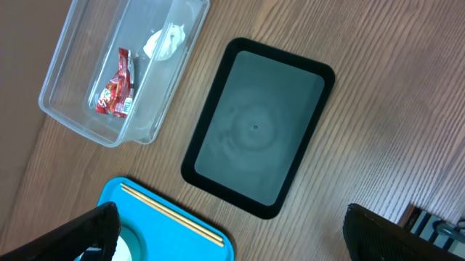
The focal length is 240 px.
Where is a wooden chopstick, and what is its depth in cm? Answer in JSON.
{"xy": [179, 218], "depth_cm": 46.0}
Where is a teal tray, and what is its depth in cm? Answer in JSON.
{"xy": [170, 242], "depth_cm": 47.1}
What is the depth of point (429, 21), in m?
0.37
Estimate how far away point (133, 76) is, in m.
0.47
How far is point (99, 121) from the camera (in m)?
0.50
